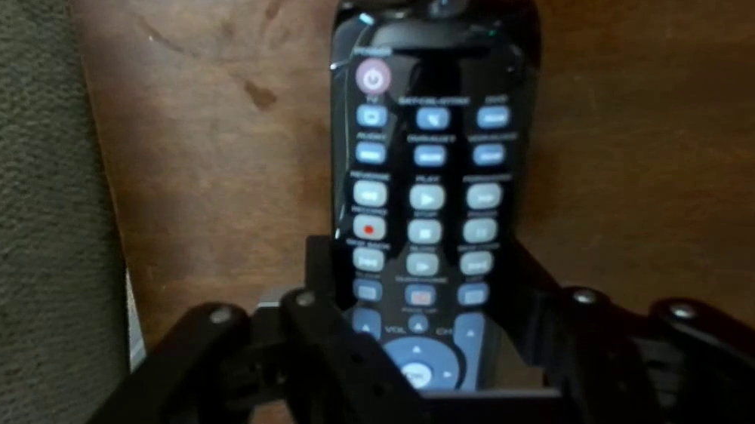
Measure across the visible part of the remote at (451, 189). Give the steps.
Physical size ≈ 4.7 cm
Endpoints: (332, 186), (517, 192)
Size in pixels = √((517 - 332)² + (192 - 186)²) = 185 px
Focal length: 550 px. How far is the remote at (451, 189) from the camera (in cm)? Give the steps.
Depth = focal length × physical size / size in pixels = 550 × 4.7 / 185 = 14.0 cm
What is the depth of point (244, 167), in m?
0.20
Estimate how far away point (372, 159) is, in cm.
13.9
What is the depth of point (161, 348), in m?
0.11
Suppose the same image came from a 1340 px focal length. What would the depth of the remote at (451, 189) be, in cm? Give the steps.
Depth = focal length × physical size / size in pixels = 1340 × 4.7 / 185 = 34.0 cm
